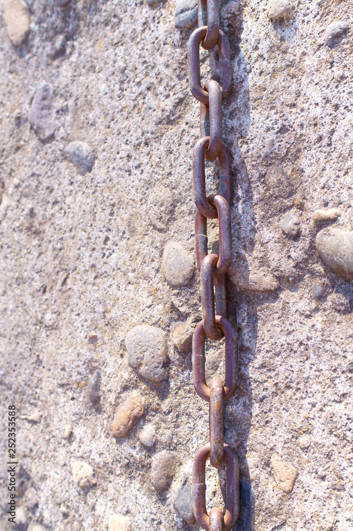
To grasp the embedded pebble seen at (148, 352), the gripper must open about 20 millimeters.
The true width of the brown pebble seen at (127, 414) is 12 millimeters.
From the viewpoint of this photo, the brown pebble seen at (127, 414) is 272 millimeters away.
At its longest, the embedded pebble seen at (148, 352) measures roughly 30 millimeters.
